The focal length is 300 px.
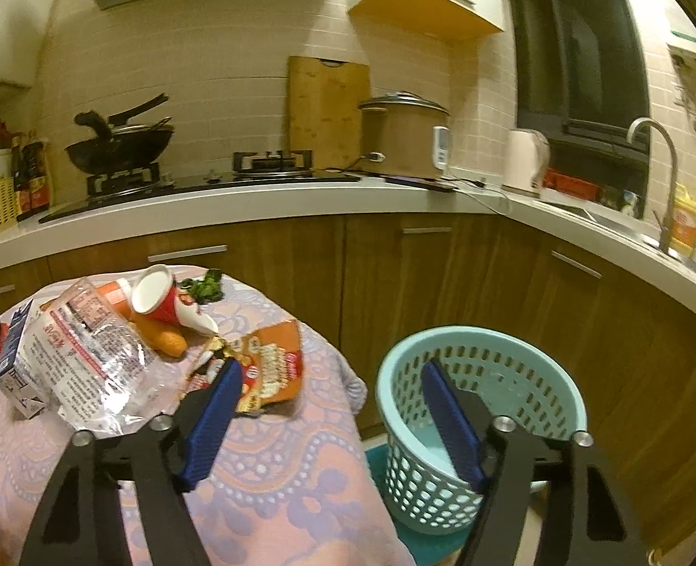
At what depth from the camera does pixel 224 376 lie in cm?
9.7

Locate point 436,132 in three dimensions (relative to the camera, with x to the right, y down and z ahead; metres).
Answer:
(0.241, -0.406, 0.712)

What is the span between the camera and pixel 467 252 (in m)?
0.747

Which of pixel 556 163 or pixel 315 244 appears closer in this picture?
pixel 315 244

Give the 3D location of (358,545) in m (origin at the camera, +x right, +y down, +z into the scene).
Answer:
(0.009, 0.152, 0.124)

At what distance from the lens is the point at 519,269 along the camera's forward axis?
2.288 ft

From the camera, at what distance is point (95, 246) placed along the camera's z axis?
14.91 inches

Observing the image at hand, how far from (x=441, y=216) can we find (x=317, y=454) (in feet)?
1.965

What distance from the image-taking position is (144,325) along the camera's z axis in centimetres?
24.1

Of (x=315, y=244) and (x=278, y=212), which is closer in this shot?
(x=278, y=212)

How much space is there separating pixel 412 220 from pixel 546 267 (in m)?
0.357

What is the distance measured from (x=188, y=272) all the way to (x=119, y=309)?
0.523 feet

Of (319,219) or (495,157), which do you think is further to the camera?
(495,157)

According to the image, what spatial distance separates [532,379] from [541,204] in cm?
50.0

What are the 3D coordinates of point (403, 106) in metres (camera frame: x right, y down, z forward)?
(0.148, -0.461, 0.679)

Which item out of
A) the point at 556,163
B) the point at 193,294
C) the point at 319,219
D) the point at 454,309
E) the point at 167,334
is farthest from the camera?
the point at 556,163

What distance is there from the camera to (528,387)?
0.369m

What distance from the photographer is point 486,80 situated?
97.7 cm

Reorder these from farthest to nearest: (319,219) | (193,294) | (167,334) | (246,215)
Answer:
(319,219), (246,215), (193,294), (167,334)

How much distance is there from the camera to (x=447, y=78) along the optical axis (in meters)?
1.105

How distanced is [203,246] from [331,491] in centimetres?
44.4

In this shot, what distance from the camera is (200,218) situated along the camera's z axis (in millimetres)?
444

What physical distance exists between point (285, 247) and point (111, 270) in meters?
0.334
